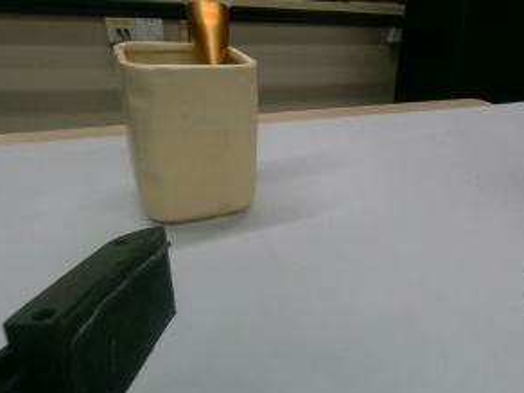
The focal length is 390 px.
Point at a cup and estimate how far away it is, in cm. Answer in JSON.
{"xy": [189, 99], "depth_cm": 23.2}
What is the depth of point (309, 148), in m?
0.425
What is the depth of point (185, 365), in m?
0.183
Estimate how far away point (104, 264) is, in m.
0.071
